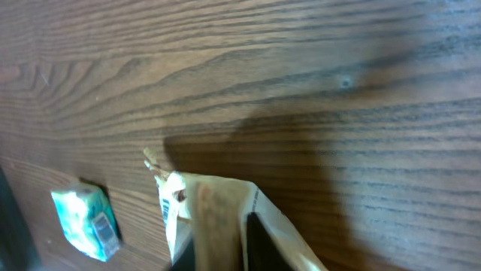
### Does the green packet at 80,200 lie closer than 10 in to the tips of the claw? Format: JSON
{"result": true}

